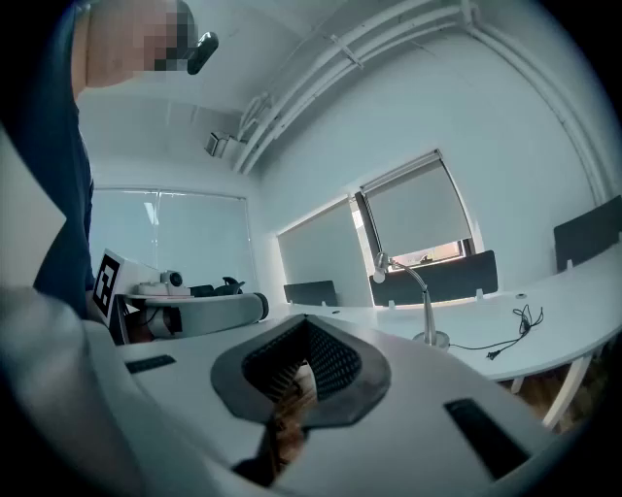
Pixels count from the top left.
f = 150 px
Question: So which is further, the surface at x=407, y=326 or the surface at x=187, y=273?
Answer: The surface at x=187, y=273.

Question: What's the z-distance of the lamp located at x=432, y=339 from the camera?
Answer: 1.3 ft.

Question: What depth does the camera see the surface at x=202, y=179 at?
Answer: 5.5 ft.

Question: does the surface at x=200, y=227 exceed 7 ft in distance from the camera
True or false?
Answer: False.

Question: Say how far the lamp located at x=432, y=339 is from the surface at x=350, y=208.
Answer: 3.9 ft.

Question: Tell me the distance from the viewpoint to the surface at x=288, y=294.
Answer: 5.8 ft.

